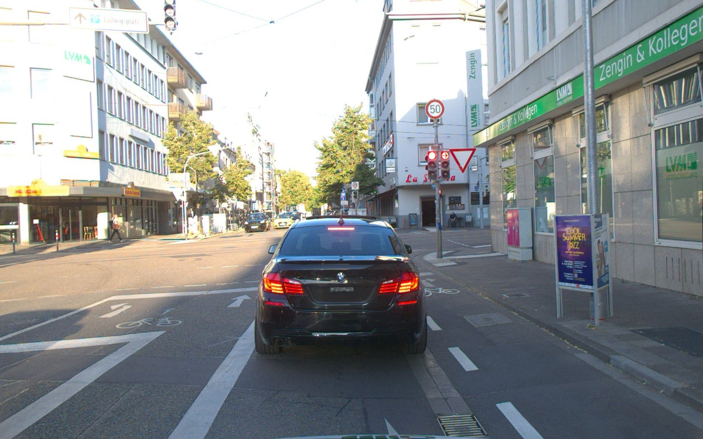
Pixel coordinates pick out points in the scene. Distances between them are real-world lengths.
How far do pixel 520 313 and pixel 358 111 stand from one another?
4331 cm

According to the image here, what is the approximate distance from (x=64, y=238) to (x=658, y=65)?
114 ft

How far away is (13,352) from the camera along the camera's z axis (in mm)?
6783

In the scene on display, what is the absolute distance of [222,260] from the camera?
1905 cm

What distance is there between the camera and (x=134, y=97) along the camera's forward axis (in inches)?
1732

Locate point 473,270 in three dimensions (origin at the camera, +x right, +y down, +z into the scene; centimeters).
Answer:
(270, 121, 1373)

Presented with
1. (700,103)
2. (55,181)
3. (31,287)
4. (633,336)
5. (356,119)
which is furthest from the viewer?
(356,119)

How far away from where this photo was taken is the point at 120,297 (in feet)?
36.3

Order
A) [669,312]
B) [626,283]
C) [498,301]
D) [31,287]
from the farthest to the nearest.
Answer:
1. [31,287]
2. [626,283]
3. [498,301]
4. [669,312]

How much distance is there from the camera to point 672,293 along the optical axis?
8.82 m

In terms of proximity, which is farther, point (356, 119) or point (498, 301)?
point (356, 119)

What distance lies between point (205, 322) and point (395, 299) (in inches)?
153

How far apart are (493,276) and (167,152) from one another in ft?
149

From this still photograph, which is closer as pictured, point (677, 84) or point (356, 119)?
point (677, 84)

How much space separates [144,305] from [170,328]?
94.6 inches

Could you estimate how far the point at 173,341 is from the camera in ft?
23.6

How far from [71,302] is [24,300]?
1439 mm

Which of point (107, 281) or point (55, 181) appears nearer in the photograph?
point (107, 281)

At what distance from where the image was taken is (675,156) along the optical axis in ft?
29.8

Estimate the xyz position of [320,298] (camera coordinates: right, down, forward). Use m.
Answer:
(-0.35, 0.77, 5.77)

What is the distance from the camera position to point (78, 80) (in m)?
35.3

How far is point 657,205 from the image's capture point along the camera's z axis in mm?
9529

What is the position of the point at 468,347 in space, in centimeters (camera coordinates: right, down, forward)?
(127, 143, 672)
